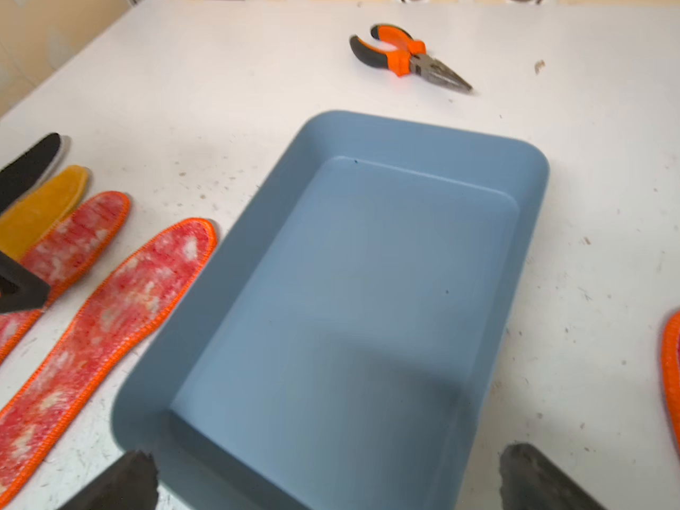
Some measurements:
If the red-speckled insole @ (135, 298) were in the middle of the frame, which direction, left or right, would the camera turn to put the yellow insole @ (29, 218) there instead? Left.
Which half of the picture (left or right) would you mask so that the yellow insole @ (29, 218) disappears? Left.
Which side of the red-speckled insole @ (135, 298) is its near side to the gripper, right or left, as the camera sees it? Right.
